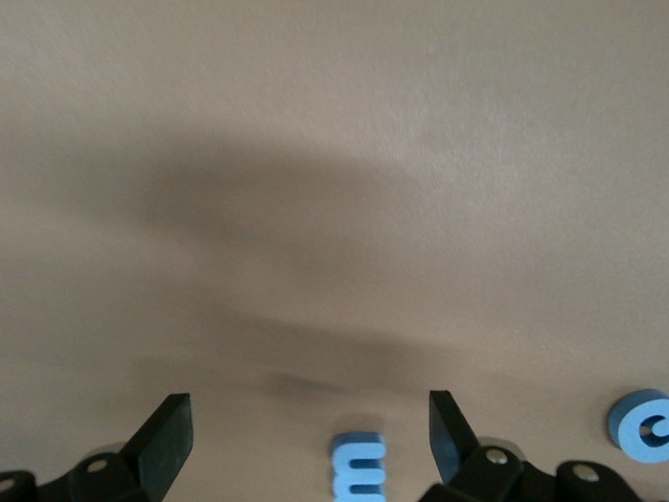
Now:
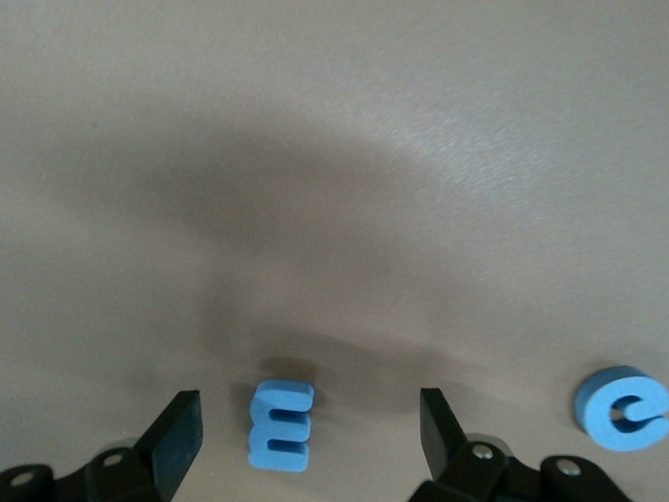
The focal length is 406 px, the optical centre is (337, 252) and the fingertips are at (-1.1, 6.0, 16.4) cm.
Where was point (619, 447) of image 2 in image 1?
[650, 459]
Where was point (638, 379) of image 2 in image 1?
[662, 401]
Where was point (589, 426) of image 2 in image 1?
[622, 443]
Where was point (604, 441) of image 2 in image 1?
[637, 455]
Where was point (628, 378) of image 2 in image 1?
[652, 400]
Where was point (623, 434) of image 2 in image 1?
[652, 448]
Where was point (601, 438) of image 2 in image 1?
[634, 453]
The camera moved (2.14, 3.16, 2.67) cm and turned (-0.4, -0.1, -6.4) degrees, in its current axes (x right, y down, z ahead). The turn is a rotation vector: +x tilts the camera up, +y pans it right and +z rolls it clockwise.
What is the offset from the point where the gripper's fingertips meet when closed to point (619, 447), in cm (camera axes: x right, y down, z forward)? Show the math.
Same point in image 1: (650, 459)
Lens distortion: small
Corrected for the turn = (650, 459) rotated by (0.4, 0.1, 6.4) degrees = (625, 489)
Disparity in y = 489 − 447 = 42 px
Pixels from centre = 489 − 252 = 237 px
Depth = (focal length × move down − pixels from centre × move ahead) / disparity = (406 × 3.16 − 237 × 2.67) / 42 = (1282.96 − 632.79) / 42 = 650.17 / 42 = 15.5 cm
Right of the camera = (x − centre x) × depth / focal length = (619 − 337) × 15.5 / 406 = 10.8 cm
Down from the camera = (y − centre y) × depth / focal length = (447 − 252) × 15.5 / 406 = 7.4 cm
Offset = (right, down, depth) − fingertips = (10.8, 7.4, 15.5) − (-1.1, 6.0, 16.4) = (11.9, 1.4, -0.9) cm
Would closing now pinch that exact spot? no
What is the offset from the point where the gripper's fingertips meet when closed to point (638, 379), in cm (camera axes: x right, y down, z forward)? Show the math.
Same point in image 1: (662, 401)
Lens distortion: small
Corrected for the turn = (662, 401) rotated by (0.4, 0.1, 6.4) degrees = (644, 433)
Disparity in y = 433 − 379 = 54 px
Pixels from centre = 433 − 252 = 181 px
Depth = (focal length × move down − pixels from centre × move ahead) / disparity = (406 × 3.16 − 181 × 2.67) / 54 = (1282.96 − 483.27) / 54 = 799.69 / 54 = 14.8 cm
Right of the camera = (x − centre x) × depth / focal length = (638 − 337) × 14.8 / 406 = 11.0 cm
Down from the camera = (y − centre y) × depth / focal length = (379 − 252) × 14.8 / 406 = 4.6 cm
Offset = (right, down, depth) − fingertips = (11.0, 4.6, 14.8) − (-1.1, 6.0, 16.4) = (12.1, -1.4, -1.6) cm
Would closing now pinch that exact spot? no
